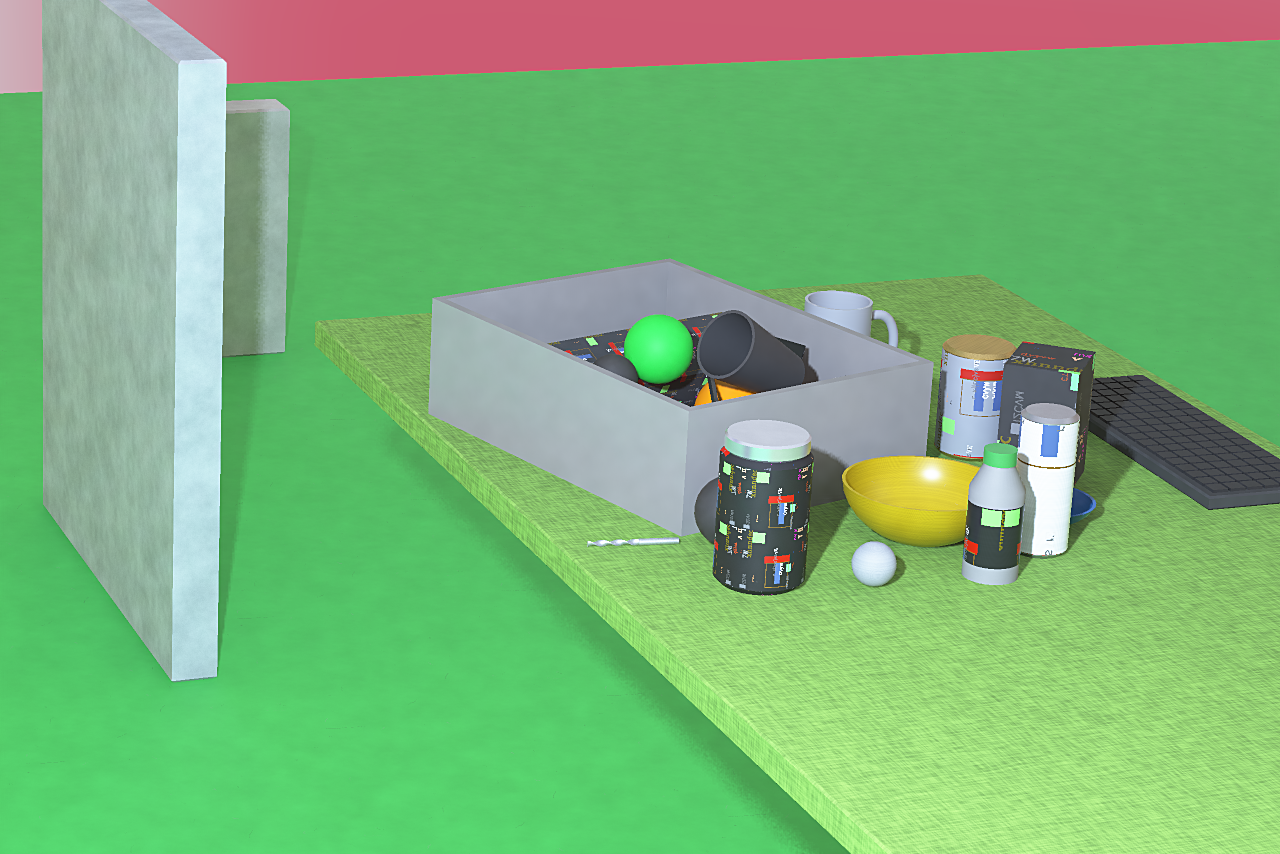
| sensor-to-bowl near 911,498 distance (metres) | 3.25 |
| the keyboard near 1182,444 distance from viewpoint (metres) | 3.43 |
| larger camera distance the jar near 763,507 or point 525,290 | point 525,290 |
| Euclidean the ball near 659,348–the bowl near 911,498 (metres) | 0.28 |
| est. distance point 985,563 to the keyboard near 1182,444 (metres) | 0.43 |
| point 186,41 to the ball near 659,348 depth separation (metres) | 1.09 |
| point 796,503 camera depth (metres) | 3.01 |
